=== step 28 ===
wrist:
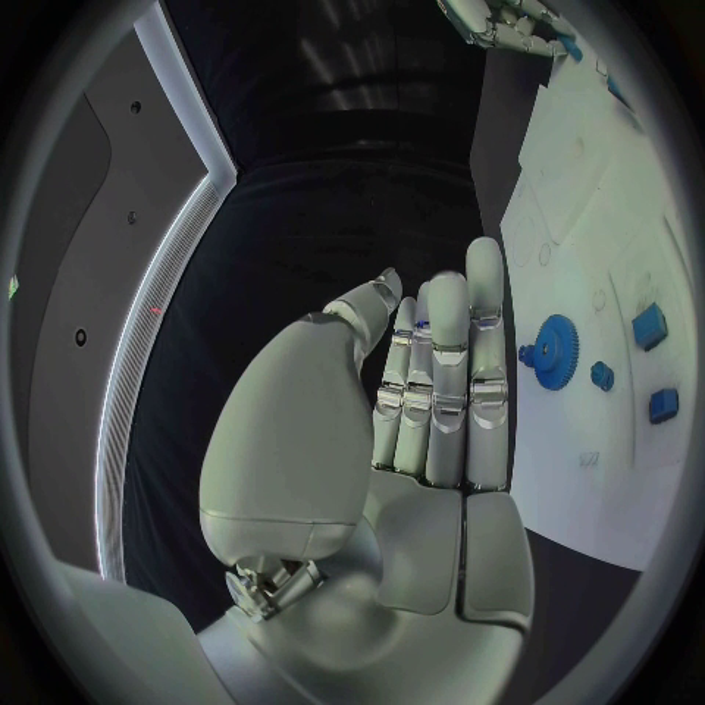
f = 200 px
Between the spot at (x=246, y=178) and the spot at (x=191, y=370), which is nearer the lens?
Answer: The spot at (x=191, y=370)
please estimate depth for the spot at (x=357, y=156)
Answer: 97.2 cm
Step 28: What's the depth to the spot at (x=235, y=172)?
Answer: 121.0 cm
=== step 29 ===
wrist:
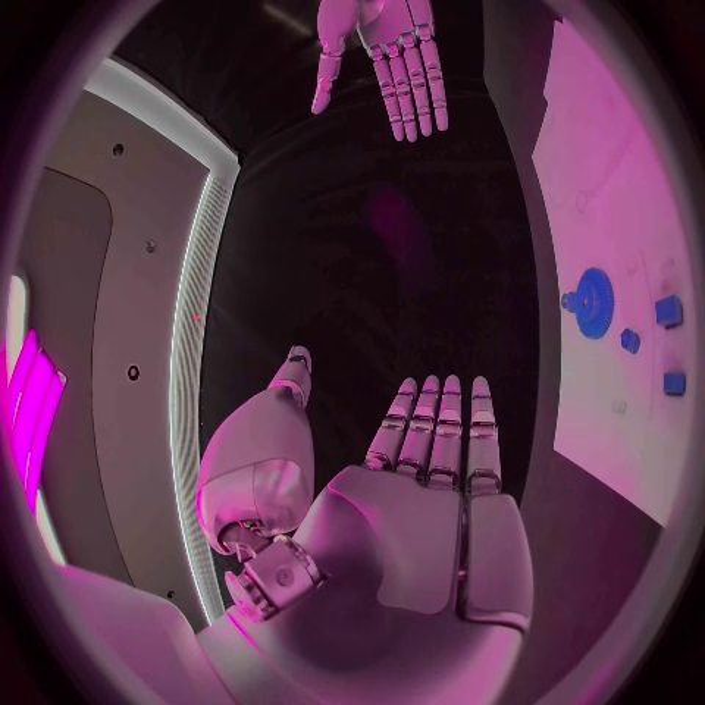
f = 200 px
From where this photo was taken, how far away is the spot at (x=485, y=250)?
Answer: 53.7 cm
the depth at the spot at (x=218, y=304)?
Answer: 109.9 cm
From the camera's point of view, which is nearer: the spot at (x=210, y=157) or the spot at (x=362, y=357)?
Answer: The spot at (x=362, y=357)
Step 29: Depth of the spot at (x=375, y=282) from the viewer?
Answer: 68.4 cm
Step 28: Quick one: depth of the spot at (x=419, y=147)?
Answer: 90.5 cm
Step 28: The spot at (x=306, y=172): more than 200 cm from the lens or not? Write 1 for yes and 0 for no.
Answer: 0
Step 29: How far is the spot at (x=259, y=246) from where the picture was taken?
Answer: 95.9 cm
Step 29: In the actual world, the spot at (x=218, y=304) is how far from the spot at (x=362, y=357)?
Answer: 103.4 cm
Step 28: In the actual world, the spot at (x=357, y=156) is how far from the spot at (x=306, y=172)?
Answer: 32.2 cm
